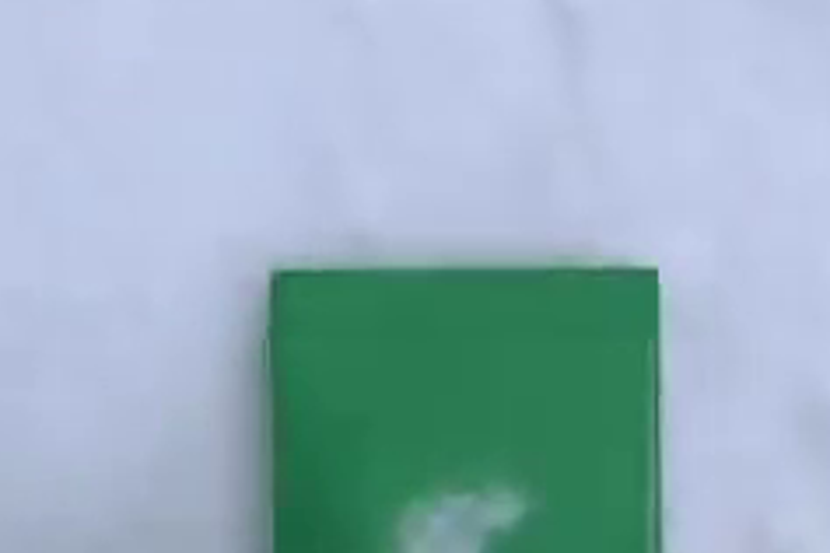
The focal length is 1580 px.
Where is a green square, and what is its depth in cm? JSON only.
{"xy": [432, 386], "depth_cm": 14.2}
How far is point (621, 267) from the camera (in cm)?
14.2
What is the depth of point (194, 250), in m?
0.149
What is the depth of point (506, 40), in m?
0.147
